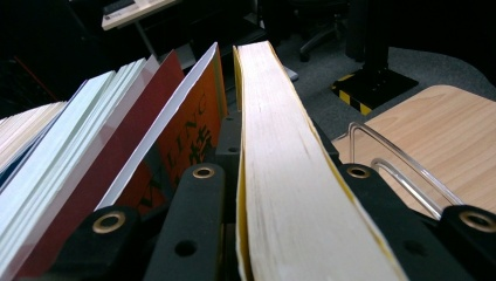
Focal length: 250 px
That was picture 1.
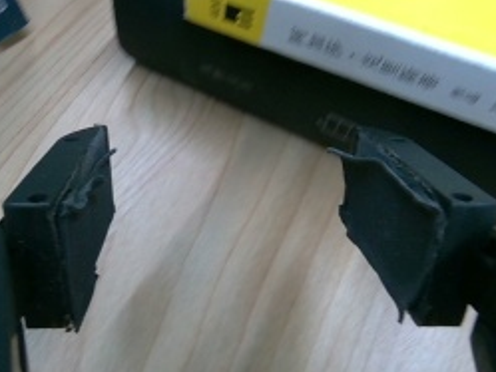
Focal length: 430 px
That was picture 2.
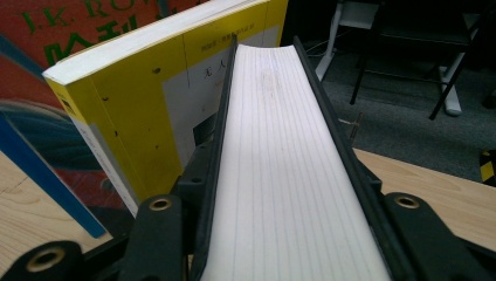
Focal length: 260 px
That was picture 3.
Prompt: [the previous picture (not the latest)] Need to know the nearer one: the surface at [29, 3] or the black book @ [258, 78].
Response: the black book @ [258, 78]

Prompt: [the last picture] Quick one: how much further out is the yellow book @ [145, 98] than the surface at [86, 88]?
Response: 0.03 m

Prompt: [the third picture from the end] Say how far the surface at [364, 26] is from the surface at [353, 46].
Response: 0.14 m

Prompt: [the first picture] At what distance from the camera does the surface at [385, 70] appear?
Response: 1.35 m

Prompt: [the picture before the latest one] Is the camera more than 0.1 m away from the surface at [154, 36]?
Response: yes

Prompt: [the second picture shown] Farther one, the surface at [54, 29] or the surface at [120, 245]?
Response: the surface at [54, 29]

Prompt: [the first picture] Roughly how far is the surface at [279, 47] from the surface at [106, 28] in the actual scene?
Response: 1.43 m

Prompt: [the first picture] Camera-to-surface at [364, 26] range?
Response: 1.21 m

